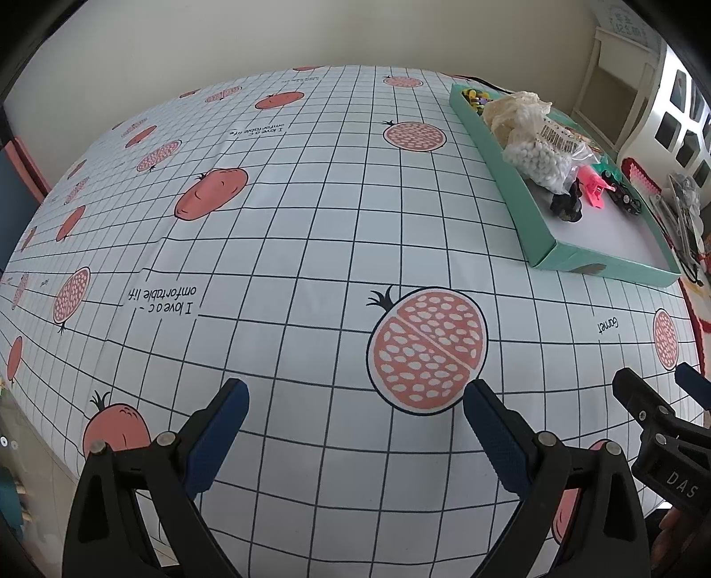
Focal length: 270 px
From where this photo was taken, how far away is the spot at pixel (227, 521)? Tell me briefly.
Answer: Close to 9.1 centimetres.
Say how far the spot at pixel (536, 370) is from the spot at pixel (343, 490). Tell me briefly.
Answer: Best guess: 11.9 centimetres.
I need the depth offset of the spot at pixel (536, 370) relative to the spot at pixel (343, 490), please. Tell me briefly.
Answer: Approximately 2.2 centimetres.
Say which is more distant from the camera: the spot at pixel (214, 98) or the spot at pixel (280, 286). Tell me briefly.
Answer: The spot at pixel (214, 98).
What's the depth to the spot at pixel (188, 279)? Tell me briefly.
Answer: Estimated at 15.6 centimetres.
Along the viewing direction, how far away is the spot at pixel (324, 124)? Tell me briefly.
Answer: Around 24.5 centimetres.
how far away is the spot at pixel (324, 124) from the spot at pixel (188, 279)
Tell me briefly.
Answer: About 21.3 centimetres.
